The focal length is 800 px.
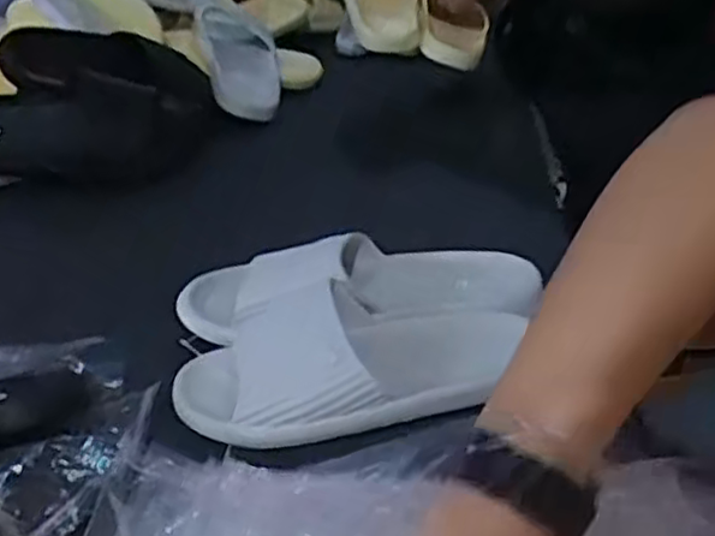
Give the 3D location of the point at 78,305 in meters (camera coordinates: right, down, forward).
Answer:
(-0.350, 0.048, 1.001)

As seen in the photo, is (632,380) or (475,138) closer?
(632,380)

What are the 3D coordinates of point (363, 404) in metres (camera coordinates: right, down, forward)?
(0.004, 0.091, 0.529)

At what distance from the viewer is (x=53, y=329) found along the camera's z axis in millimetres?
1015

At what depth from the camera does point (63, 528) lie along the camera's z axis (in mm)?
439

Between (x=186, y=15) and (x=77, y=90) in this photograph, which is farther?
(x=186, y=15)

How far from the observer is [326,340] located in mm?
536

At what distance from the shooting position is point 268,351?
0.533 metres

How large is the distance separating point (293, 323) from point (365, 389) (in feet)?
0.227

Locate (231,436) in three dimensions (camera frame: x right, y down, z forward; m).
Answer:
(-0.084, 0.112, 0.530)

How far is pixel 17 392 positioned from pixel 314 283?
0.733 feet

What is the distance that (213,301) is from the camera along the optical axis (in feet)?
2.118

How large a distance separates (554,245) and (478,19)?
0.353 metres

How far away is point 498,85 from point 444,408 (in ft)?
2.091

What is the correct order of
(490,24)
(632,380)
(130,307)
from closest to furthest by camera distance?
1. (632,380)
2. (130,307)
3. (490,24)

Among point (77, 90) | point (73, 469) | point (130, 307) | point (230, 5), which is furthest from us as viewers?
point (230, 5)

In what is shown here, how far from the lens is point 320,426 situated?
529 millimetres

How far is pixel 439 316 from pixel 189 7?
0.934m

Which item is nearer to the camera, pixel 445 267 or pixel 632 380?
pixel 632 380

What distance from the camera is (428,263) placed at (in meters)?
0.684

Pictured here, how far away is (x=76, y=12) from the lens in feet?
3.719

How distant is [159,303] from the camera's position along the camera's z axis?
107.1cm

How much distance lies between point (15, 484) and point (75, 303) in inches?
22.43
